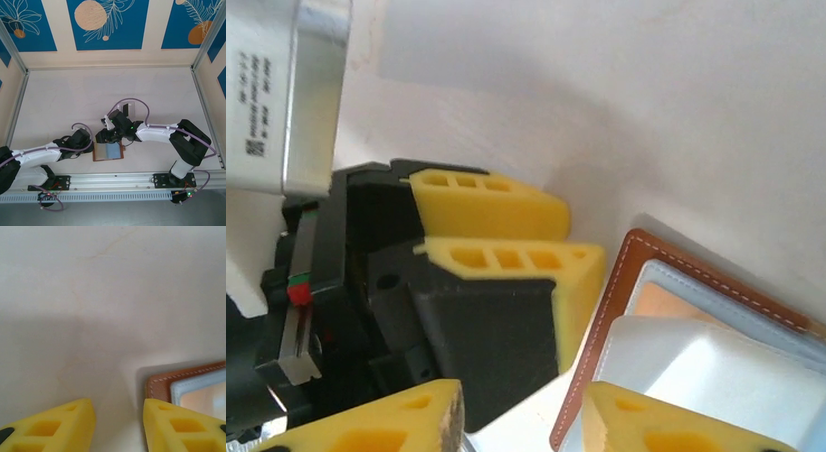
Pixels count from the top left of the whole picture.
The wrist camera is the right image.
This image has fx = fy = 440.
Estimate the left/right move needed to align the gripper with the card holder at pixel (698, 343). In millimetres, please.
right 55 millimetres

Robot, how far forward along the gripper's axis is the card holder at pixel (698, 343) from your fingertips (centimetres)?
3.9 centimetres

